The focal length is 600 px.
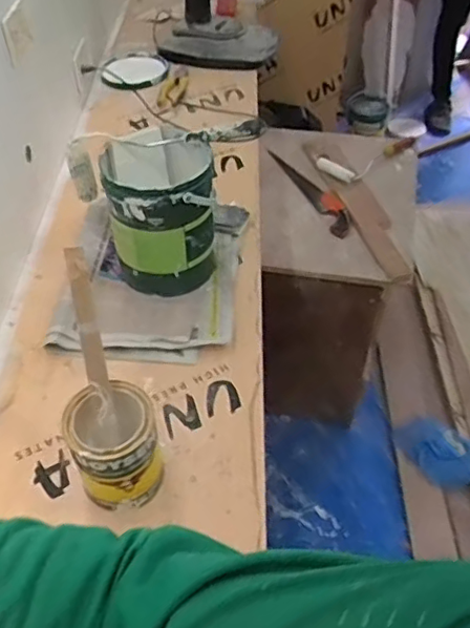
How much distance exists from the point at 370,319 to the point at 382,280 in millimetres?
173

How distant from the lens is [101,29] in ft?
5.695

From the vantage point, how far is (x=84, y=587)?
296mm

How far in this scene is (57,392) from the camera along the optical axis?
870 mm

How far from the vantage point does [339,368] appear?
1693 mm

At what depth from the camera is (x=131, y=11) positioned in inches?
74.39

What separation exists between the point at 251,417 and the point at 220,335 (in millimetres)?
147

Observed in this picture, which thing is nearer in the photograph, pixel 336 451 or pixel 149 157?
pixel 149 157

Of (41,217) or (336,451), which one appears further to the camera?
(336,451)

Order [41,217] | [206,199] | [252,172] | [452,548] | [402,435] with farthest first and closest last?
[402,435]
[452,548]
[252,172]
[41,217]
[206,199]

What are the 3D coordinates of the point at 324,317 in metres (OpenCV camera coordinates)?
(0.229, 0.009, 1.574)

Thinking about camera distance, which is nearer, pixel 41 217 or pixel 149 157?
pixel 149 157

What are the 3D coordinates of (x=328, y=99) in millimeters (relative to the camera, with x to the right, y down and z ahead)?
(388, -893, 2549)

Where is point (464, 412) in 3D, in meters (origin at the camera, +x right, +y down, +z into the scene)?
(0.678, 0.292, 1.856)

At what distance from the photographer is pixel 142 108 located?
1.450 m

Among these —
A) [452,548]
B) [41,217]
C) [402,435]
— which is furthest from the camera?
[402,435]

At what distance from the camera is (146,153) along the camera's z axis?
3.124ft

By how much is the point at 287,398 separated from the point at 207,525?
3.492 ft

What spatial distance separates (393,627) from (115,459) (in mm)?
483

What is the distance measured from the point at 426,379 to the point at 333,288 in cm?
63.0

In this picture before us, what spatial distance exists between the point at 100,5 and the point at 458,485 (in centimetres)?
172.4

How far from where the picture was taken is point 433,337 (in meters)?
2.127

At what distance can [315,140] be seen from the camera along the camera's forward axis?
1.759 metres
